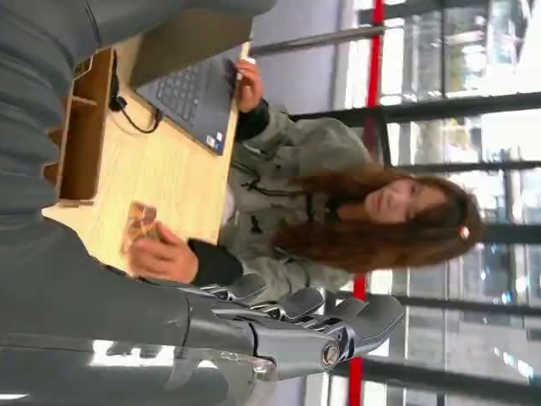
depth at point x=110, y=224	55.4 centimeters
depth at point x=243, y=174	104.7 centimeters
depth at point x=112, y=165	55.2 centimeters
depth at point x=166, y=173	66.4 centimeters
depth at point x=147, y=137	61.6 centimeters
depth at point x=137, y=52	56.1 centimeters
